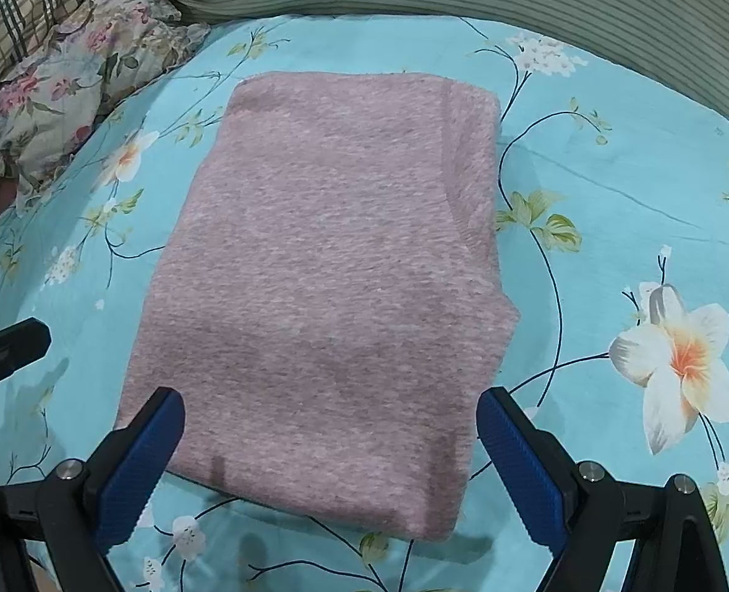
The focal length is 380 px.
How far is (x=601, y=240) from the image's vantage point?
0.728 ft

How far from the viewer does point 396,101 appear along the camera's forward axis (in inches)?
9.79

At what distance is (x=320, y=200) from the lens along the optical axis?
0.223m

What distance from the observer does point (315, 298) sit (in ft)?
0.636

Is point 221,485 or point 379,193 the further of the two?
point 379,193

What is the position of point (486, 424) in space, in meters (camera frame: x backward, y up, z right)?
(-0.112, -0.041, 0.039)

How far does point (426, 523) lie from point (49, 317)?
38.0 cm

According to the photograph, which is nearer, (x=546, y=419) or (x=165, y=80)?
(x=546, y=419)

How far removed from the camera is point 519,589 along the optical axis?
14.0cm

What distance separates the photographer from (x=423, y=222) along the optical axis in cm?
19.1

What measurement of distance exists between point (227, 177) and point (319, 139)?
2.76 inches

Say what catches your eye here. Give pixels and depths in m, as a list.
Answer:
- pink-mauve knit garment (328, 298): 0.192 m
- small floral cushion (86, 82): 0.386 m
- turquoise floral bedsheet (612, 175): 0.234 m

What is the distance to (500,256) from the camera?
0.235 meters

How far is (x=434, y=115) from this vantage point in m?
0.231

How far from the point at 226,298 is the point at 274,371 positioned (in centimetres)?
5.2

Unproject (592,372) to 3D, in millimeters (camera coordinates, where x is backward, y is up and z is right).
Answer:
(-193, -46, 135)

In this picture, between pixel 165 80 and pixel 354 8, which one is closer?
pixel 354 8

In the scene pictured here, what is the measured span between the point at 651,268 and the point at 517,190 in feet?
0.368
